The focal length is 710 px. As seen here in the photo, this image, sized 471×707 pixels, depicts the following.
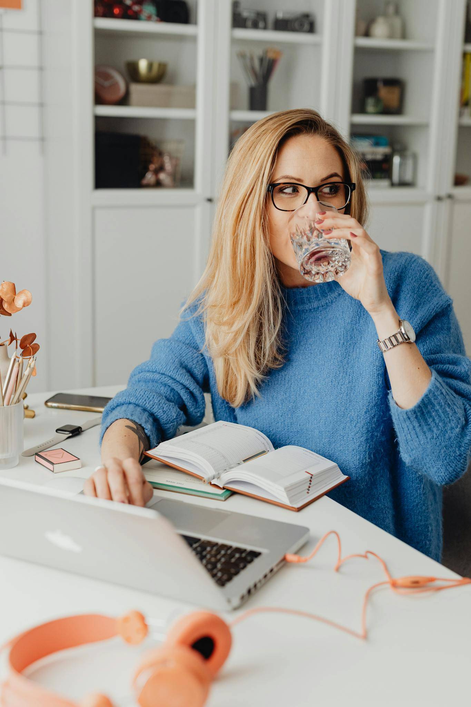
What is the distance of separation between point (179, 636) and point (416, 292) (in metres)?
0.88

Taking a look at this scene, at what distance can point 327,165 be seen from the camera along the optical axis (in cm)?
135

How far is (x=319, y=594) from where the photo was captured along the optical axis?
82 centimetres

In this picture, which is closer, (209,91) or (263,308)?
(263,308)

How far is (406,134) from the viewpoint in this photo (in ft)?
11.7

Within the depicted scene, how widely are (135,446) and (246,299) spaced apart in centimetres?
39

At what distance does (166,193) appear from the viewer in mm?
3104

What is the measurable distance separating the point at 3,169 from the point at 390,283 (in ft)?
7.35

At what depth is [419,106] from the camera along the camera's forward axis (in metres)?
3.47

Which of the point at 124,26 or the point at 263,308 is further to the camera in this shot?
the point at 124,26

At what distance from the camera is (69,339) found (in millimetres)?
3109

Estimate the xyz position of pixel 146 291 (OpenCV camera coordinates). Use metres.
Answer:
(-0.39, -0.28, 3.15)

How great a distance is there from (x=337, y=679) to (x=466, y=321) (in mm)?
3226

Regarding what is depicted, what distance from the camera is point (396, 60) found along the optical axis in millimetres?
3465

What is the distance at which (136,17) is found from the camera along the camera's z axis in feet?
9.86

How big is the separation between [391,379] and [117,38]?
7.91 ft

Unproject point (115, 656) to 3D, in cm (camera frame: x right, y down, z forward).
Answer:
(-12, 30, 70)

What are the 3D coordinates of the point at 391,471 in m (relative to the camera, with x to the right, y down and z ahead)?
(0.30, 0.23, 1.36)

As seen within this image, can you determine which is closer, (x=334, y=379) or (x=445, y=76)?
(x=334, y=379)

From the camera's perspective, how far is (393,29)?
3373 mm

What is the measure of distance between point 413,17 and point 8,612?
135 inches
